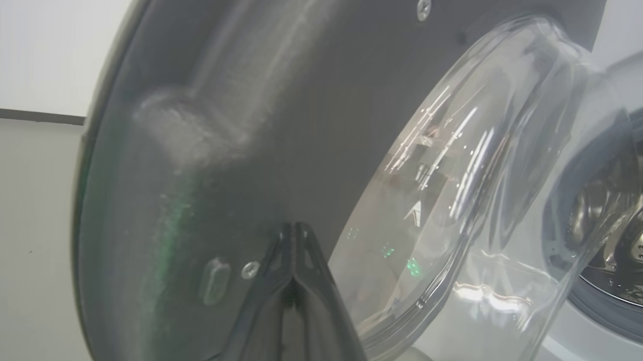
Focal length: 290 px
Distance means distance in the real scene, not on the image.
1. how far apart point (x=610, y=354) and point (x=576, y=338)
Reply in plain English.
It comes to 4 centimeters.
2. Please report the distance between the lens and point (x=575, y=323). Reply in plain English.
42 centimeters.
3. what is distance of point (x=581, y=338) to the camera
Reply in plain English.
Close to 42 centimeters.
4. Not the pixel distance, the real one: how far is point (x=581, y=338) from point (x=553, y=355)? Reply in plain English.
Best guess: 5 centimeters.
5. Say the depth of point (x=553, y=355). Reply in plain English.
The camera is 44 centimeters from point (x=553, y=355).
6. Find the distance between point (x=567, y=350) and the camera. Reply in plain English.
The camera is 43 centimeters from point (x=567, y=350).
